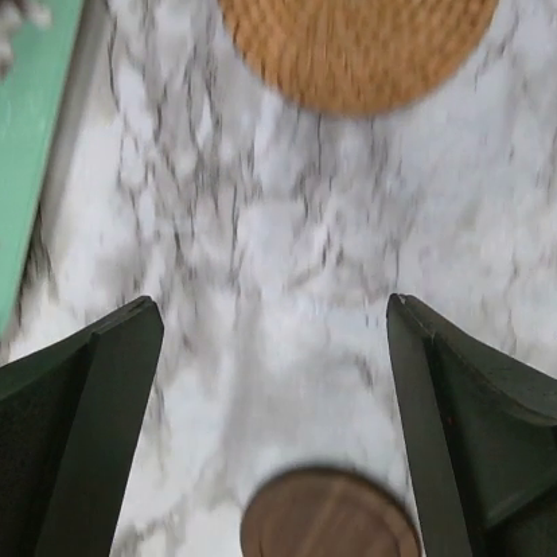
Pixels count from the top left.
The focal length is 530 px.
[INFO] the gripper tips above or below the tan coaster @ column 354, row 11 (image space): Below
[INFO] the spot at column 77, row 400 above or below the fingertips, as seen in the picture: Below
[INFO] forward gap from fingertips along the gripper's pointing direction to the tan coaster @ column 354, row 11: 112 millimetres
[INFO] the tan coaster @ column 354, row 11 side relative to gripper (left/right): Right
